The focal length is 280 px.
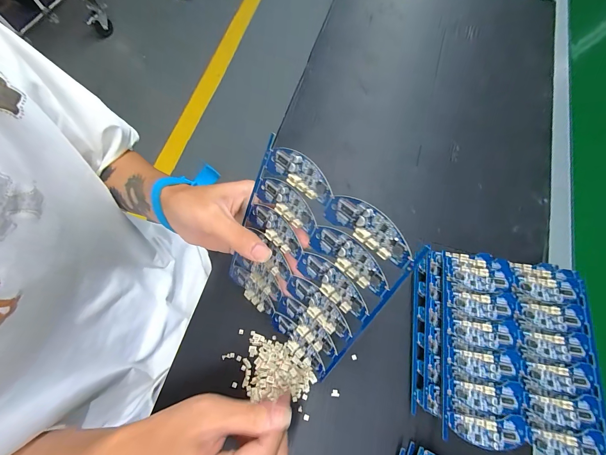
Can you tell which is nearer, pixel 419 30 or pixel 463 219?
pixel 463 219

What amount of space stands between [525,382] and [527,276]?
0.322ft

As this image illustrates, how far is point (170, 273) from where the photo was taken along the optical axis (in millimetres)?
454

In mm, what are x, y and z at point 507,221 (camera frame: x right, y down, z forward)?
(249, -7, 346)

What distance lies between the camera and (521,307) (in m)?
0.275

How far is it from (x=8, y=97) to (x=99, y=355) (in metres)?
0.296

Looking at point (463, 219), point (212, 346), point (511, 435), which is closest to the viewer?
point (511, 435)

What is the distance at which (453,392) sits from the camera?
0.253 meters

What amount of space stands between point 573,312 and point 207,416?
340 millimetres

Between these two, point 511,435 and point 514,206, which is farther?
point 514,206

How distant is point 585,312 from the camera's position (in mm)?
273

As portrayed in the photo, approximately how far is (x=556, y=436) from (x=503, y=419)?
1.61 inches

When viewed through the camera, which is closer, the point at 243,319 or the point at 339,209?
the point at 339,209

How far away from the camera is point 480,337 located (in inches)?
10.41

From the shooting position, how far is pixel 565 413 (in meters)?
0.243

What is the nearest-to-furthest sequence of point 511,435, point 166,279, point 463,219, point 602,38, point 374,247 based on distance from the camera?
point 374,247 → point 511,435 → point 463,219 → point 166,279 → point 602,38

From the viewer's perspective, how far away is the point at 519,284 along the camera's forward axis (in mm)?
282

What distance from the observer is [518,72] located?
40.3 centimetres

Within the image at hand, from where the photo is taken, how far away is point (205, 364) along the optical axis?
0.299m

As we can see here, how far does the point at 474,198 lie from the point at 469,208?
1.6cm

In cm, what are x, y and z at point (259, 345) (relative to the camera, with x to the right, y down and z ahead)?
(-4.7, 12.8, 30.7)

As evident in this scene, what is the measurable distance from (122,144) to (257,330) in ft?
0.895

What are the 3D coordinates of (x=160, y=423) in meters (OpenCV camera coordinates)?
(-0.107, 0.147, 0.213)
